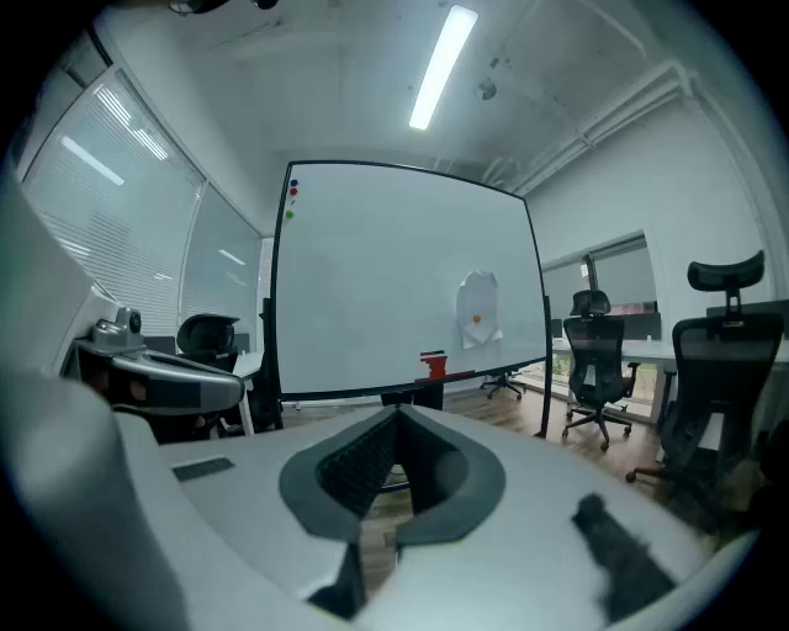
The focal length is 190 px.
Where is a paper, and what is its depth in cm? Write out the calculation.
Location: (475, 309)
Endpoints: (473, 271), (481, 344)
Size in pixels = √((481 - 473)² + (344 - 271)²) = 73 px
Physical size ≈ 28.6 cm
Depth = focal length · physical size / size in pixels = 190 · 28.6 / 73 = 74.4 cm
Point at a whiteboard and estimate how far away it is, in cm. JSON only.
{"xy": [376, 248], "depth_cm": 63.8}
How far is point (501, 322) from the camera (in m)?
0.738
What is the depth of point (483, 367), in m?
0.703
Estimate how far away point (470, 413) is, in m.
1.940
